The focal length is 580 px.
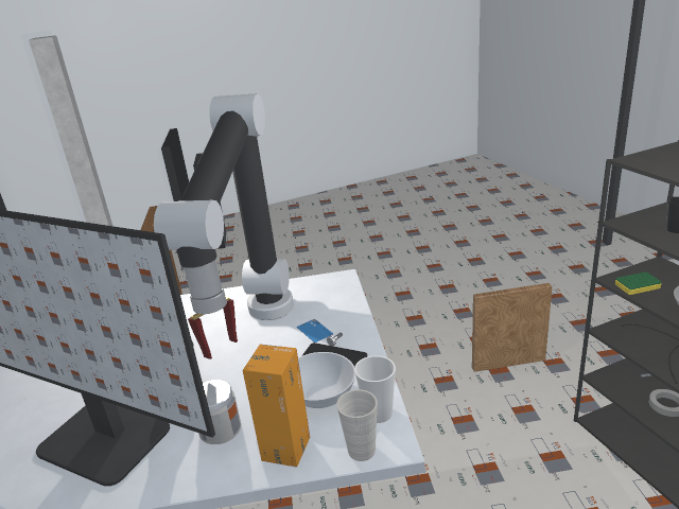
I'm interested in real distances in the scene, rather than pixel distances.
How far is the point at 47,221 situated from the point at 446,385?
6.501 ft

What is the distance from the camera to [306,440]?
1070 mm

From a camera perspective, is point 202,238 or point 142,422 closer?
point 202,238

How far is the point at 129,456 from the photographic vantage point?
3.523ft

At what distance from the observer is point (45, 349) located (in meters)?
1.06

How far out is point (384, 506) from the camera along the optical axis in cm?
200.7

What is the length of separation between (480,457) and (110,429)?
148.2cm

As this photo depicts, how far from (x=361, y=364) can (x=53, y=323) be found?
1.835 feet

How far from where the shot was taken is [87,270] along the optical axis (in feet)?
2.91

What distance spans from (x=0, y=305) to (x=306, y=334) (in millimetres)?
646

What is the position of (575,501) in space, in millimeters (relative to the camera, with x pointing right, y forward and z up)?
(788, 1966, -825)

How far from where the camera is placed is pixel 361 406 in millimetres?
1042

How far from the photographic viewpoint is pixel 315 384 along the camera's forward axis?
121.9cm

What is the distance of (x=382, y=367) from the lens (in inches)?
44.09

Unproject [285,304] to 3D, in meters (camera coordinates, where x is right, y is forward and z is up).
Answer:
(-0.135, 1.458, -0.126)

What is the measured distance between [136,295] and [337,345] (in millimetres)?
586

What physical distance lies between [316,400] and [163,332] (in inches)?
14.08

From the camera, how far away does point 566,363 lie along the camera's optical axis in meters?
2.59

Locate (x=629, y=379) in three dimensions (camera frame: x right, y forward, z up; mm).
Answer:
(1055, 2145, -453)
